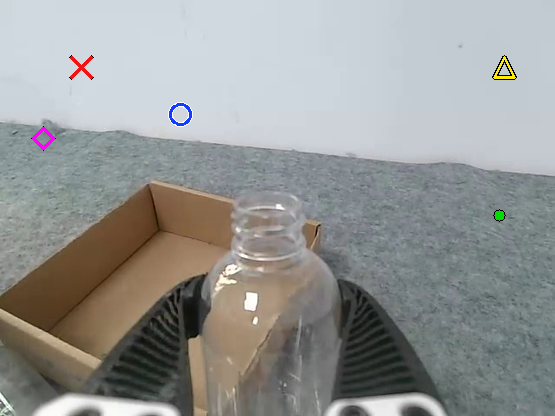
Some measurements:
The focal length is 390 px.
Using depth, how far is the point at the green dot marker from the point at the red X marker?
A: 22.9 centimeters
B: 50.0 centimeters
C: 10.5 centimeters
B
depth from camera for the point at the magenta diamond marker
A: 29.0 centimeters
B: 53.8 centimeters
B
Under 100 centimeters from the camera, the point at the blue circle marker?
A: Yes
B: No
A
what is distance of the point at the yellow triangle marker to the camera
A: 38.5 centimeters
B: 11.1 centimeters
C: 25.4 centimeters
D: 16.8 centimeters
A
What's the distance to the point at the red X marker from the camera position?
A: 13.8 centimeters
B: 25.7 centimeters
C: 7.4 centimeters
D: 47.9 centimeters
D
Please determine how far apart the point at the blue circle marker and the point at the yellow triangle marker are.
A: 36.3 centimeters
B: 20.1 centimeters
A
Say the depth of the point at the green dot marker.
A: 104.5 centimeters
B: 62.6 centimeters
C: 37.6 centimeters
C
